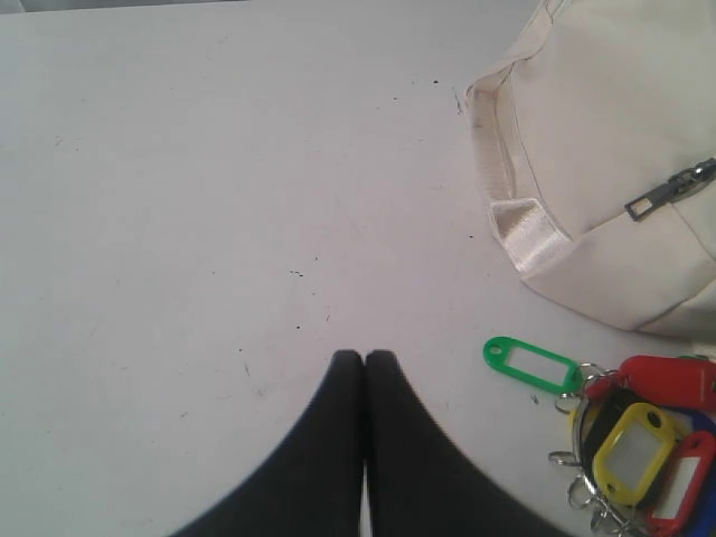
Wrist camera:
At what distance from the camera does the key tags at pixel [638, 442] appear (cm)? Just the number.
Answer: 22.6
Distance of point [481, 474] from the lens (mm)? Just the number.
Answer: 74
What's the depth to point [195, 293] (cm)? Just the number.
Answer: 31.7
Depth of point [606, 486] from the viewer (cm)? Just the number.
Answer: 21.5
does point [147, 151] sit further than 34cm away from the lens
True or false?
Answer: True.
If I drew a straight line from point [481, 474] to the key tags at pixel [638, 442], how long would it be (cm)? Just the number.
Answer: 18.7
